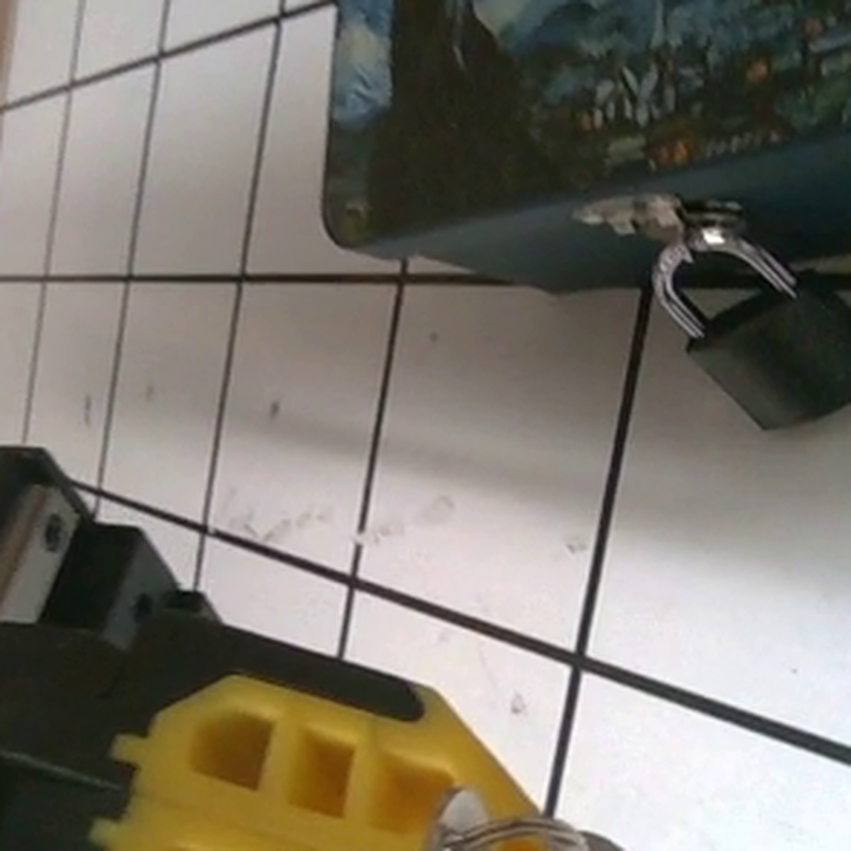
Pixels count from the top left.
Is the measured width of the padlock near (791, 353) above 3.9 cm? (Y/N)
N
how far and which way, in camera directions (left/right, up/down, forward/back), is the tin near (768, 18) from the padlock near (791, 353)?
2.4 cm to the left, 4.5 cm up, 5.1 cm back
